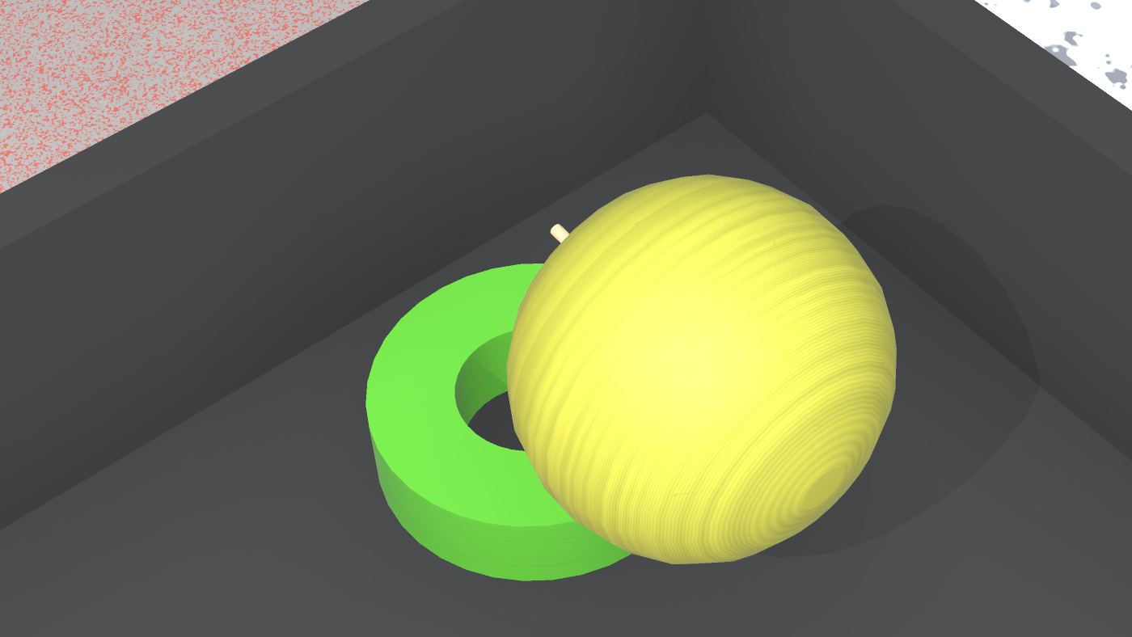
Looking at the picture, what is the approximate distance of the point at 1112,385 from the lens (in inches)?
16.55

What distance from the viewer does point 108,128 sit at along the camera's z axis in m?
1.43

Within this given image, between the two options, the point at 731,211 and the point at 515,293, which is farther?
the point at 515,293

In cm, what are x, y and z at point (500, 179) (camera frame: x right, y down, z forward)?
(-1.5, -3.1, 46.5)

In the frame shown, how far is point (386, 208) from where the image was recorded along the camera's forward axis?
446 millimetres

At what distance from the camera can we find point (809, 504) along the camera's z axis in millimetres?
365

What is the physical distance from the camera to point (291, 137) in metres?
0.41

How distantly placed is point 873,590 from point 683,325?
93 mm

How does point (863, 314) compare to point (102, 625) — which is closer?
point (863, 314)

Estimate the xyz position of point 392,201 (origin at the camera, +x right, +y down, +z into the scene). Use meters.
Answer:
(-0.037, -0.025, 0.446)

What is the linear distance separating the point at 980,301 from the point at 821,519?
62 mm

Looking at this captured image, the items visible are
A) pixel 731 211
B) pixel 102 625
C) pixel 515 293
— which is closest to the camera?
pixel 731 211

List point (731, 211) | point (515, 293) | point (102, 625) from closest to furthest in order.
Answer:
1. point (731, 211)
2. point (102, 625)
3. point (515, 293)

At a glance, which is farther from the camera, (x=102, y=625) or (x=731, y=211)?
(x=102, y=625)

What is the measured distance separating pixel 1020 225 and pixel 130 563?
192mm

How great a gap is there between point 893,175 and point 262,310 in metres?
0.14

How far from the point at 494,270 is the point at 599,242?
3.44 inches

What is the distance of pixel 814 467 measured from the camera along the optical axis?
357 millimetres

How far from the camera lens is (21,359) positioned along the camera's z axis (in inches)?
15.88

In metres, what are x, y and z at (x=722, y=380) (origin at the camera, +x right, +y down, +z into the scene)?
(0.026, 0.010, 0.345)

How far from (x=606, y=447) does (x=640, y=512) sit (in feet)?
0.04

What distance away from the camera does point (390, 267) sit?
1.507 feet

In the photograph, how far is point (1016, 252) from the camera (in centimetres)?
42.4
